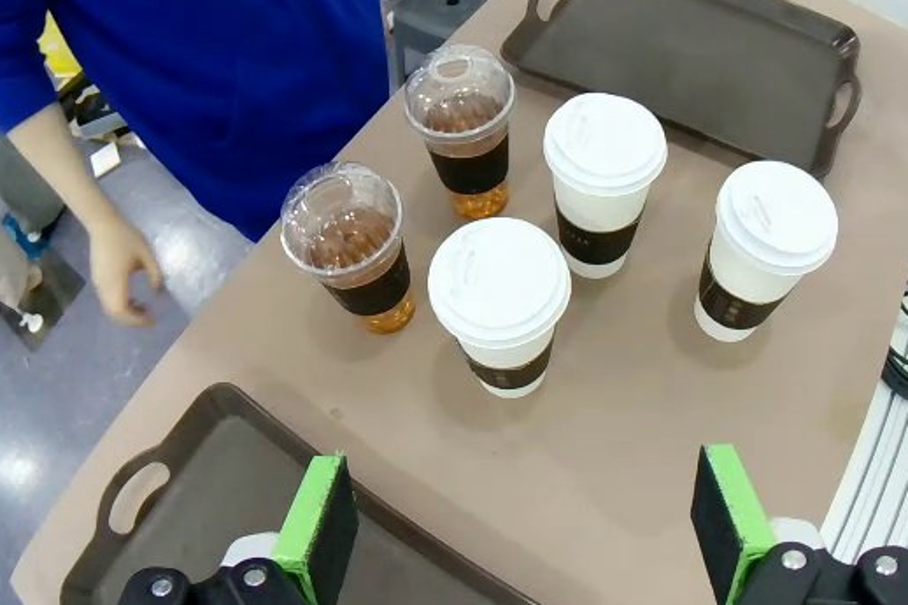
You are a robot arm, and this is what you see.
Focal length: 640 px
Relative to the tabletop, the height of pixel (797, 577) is 411mm.
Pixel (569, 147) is 169mm above the tabletop.
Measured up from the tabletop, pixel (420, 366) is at 0mm.
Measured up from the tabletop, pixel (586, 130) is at 170mm.
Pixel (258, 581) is 412mm above the tabletop.
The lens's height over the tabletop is 515mm.
